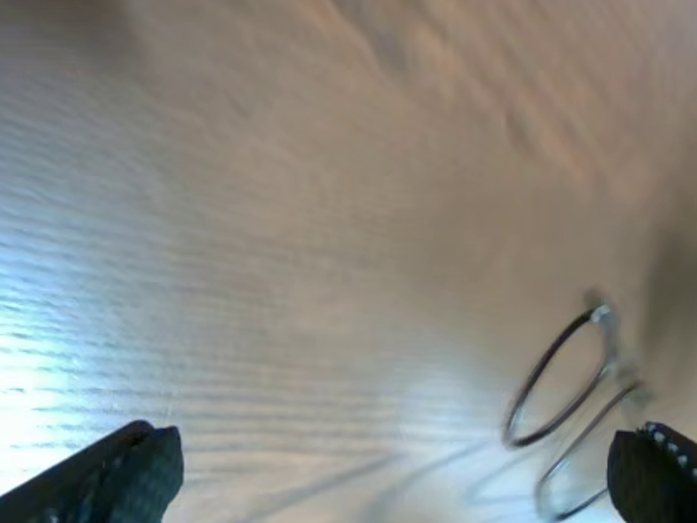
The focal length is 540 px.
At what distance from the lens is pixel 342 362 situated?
0.250m

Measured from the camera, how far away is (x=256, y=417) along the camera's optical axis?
235 mm

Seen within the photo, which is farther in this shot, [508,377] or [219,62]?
[508,377]

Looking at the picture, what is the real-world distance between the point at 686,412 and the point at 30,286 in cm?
73.0

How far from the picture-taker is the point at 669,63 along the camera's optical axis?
0.974ft

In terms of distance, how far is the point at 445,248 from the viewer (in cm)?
25.7

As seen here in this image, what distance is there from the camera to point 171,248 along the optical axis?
7.16 inches

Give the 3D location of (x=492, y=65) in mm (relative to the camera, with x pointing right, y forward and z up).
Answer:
(61, 224, 83)

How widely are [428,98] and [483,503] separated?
32.4 centimetres

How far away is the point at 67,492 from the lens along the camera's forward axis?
0.239ft

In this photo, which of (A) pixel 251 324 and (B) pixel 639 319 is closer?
(A) pixel 251 324

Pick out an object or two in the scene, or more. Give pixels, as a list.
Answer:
- thin looped cord (561, 384)

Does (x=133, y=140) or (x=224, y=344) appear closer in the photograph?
(x=133, y=140)

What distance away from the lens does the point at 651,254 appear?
38.9 cm

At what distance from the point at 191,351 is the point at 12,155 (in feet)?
0.286

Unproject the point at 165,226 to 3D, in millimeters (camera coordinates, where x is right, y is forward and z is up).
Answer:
(-58, 178, 11)

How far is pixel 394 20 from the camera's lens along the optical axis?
0.190 metres

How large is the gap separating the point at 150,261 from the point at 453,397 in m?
0.204
